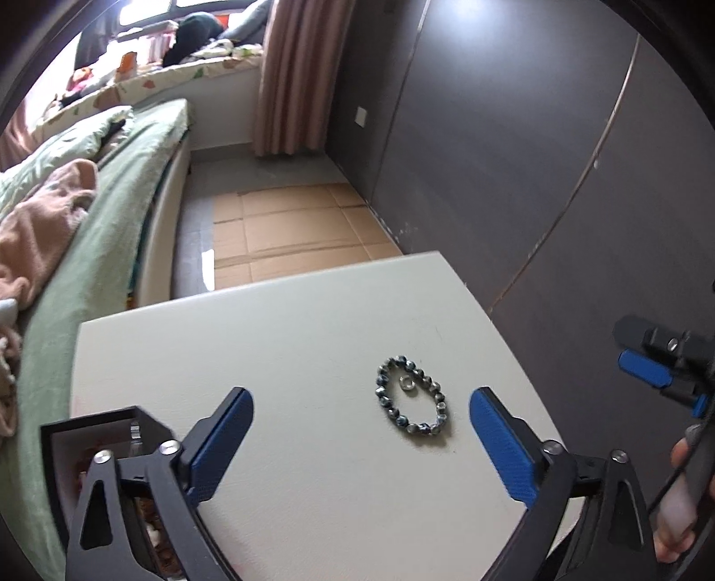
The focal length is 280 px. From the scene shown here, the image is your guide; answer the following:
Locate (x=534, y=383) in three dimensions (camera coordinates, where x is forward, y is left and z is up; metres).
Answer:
(0.589, -0.450, -0.187)

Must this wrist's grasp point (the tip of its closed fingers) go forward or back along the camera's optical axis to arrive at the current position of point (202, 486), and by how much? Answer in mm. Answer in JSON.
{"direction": "back", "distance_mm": 72}

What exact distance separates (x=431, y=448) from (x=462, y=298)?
0.562ft

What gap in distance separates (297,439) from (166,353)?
0.451 ft

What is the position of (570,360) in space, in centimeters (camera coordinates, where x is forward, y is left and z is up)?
(48.5, -48.1, -11.5)

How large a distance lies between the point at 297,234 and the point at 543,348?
909 mm

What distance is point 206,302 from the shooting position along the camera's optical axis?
23.6 cm

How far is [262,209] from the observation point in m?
1.081

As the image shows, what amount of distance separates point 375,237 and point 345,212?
0.207 meters

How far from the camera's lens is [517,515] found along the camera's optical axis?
158 millimetres

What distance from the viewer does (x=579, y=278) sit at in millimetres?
439

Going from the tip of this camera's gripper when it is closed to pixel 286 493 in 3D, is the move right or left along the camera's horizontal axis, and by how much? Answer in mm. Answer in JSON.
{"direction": "left", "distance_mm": 51}

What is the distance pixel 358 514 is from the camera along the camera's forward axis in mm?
155

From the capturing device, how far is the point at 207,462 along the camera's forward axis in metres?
0.064

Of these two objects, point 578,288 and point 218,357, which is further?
point 578,288

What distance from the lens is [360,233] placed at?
3.551ft

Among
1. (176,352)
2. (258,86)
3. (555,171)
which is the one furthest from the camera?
(258,86)

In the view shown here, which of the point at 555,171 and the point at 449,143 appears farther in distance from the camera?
the point at 449,143

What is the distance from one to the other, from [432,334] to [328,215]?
98.4 cm

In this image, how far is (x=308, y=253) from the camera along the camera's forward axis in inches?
37.65

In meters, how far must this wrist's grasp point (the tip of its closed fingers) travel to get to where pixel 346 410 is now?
0.086

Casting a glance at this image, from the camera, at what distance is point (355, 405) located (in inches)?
8.19

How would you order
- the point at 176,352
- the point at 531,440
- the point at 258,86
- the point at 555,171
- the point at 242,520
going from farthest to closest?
1. the point at 258,86
2. the point at 555,171
3. the point at 176,352
4. the point at 242,520
5. the point at 531,440

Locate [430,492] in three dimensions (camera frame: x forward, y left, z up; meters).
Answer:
(0.172, -0.054, -0.139)

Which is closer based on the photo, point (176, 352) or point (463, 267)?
point (176, 352)

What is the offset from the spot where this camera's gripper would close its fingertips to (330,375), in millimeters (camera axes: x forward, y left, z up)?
(89, 24, -18)

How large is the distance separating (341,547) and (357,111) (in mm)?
1484
